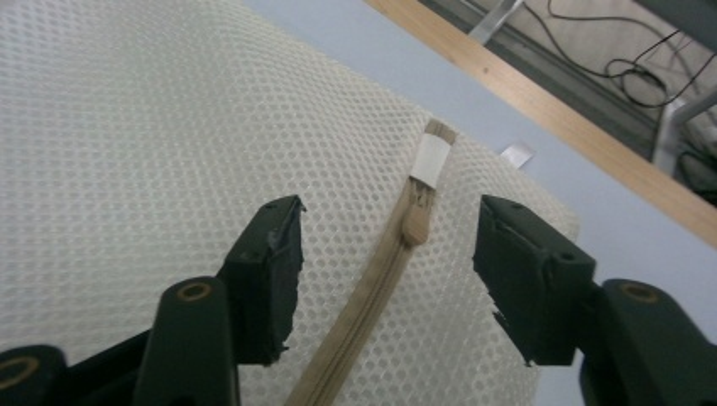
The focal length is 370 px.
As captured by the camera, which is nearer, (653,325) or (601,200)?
(653,325)

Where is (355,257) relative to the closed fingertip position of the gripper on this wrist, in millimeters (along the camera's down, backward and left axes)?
(13, -15, 9)

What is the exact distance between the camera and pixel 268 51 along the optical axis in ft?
0.516

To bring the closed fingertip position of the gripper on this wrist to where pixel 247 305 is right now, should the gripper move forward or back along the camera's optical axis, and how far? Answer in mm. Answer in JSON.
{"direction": "back", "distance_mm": 41}

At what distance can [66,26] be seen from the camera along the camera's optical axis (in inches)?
5.46

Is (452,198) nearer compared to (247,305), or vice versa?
(247,305)

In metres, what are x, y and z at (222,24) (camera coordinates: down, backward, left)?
(-0.078, -0.160, 0.059)

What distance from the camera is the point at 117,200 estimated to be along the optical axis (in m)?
0.116

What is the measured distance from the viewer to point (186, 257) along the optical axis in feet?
0.376

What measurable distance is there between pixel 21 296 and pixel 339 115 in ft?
0.378

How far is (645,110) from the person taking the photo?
1.208m

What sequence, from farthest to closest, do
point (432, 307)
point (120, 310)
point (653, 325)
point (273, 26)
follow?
point (273, 26) → point (432, 307) → point (120, 310) → point (653, 325)

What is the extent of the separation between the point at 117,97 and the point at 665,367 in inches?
6.46

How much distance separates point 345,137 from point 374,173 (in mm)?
19

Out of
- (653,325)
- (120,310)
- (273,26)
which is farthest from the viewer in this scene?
(273,26)

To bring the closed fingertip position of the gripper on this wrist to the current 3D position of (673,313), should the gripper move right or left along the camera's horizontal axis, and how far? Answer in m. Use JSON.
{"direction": "right", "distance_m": 0.043}

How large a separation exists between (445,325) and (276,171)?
0.264ft

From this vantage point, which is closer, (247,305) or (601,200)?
(247,305)

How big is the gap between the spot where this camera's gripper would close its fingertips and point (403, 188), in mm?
35

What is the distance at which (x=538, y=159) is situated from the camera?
0.181 metres

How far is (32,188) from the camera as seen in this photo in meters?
0.111

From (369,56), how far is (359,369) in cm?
14.0

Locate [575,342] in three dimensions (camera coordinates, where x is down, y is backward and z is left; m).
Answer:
(0.027, -0.071, -0.042)

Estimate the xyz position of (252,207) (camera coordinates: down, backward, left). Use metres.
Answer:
(0.002, -0.127, 0.036)

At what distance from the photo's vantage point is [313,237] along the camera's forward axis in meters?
0.127

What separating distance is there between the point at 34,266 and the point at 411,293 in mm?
113

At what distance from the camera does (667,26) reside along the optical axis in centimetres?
139.4
